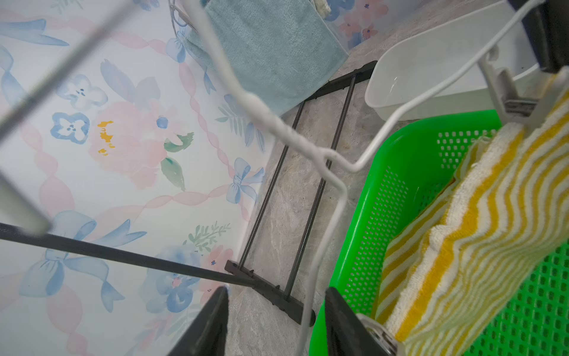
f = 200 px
The estimated depth of the point at (151,237) from the camera is 47.3 cm.
The estimated depth of the point at (394,273) from the camera is 27.0 cm.
The estimated depth of the point at (49,59) from the camera is 38.7 cm.
The estimated depth of the point at (303,123) from the camera is 66.2 cm.
The estimated depth of the point at (364,192) from the camera is 29.2 cm.
The estimated depth of the point at (354,26) from the camera is 66.3 cm.
The distance from the point at (354,26) to the point at (364,192) is 63.3 cm.
The point at (402,262) has a depth from the camera of 26.9 cm.
